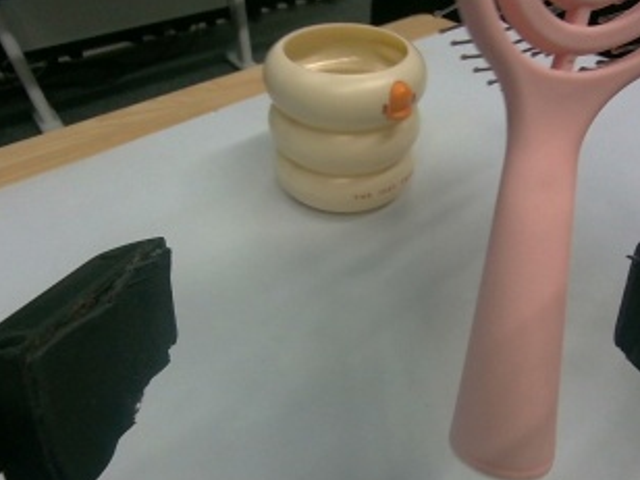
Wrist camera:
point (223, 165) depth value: 36 cm.
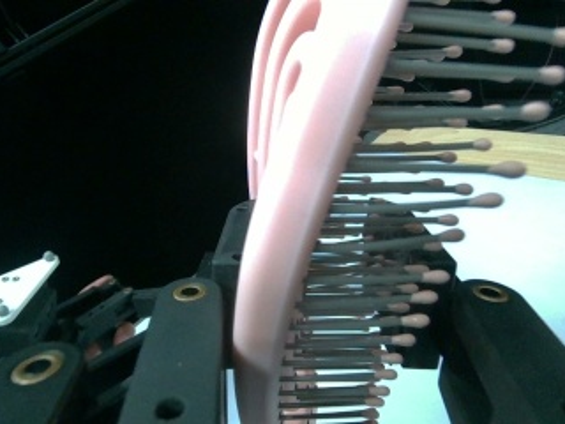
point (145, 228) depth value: 107 cm.
